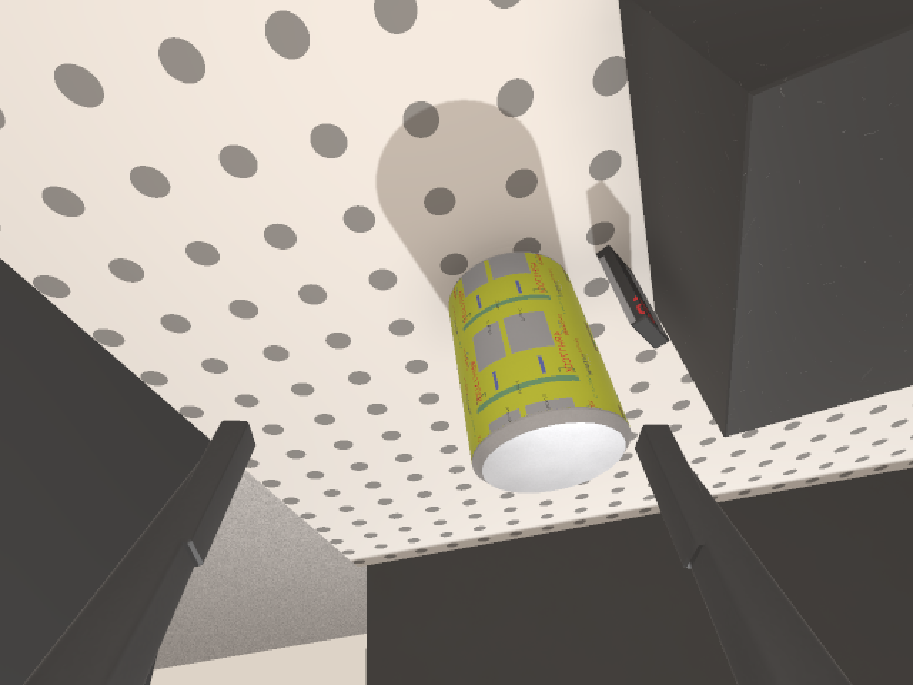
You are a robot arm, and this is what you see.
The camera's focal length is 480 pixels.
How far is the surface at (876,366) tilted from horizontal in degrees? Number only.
0

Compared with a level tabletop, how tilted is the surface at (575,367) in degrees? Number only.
90

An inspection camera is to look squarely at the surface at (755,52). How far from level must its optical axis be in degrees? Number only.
0

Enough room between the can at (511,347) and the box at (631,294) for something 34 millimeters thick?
No.

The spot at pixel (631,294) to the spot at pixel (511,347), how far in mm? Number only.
73

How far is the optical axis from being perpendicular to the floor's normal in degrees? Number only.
41

